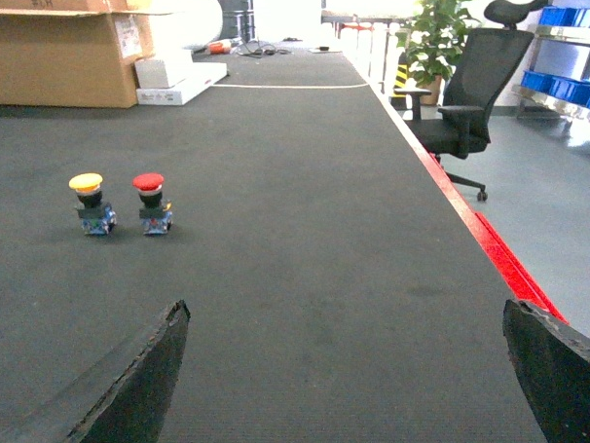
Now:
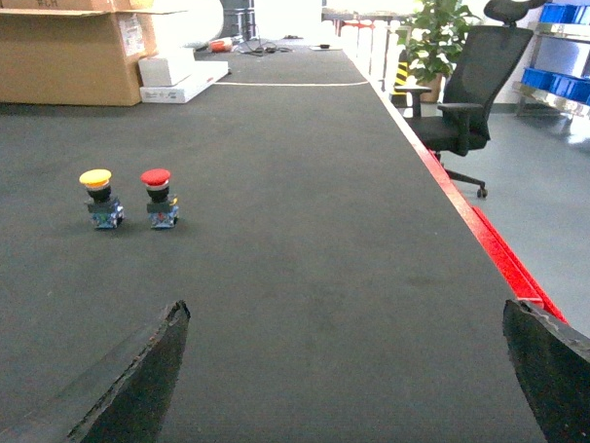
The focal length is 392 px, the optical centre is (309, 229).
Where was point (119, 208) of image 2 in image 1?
[110, 214]
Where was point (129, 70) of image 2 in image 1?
[125, 72]
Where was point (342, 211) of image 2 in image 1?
[341, 217]
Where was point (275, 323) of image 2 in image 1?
[270, 336]
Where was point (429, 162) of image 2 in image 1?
[431, 165]
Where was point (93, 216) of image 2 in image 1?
[84, 222]
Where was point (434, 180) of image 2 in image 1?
[436, 185]
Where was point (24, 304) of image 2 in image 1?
[9, 315]
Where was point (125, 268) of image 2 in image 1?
[115, 276]
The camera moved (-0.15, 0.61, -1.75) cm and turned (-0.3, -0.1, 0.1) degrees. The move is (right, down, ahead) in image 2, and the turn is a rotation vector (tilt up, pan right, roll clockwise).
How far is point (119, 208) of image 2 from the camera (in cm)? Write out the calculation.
Same point in image 1: (110, 214)
Lens distortion: small
Corrected for the turn = (110, 214) rotated by (0.3, 0.1, -0.1) degrees = (111, 212)
Shift in x = 111 - 119 = -8 px, too small to triangulate
Depth ≈ 55.5 cm
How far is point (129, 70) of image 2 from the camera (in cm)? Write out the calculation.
Same point in image 1: (125, 72)
Lens distortion: small
Corrected for the turn = (125, 72) rotated by (0.3, 0.1, -0.1) degrees = (125, 70)
Shift in x = 125 - 129 = -4 px, too small to triangulate
Depth ≈ 111.1 cm
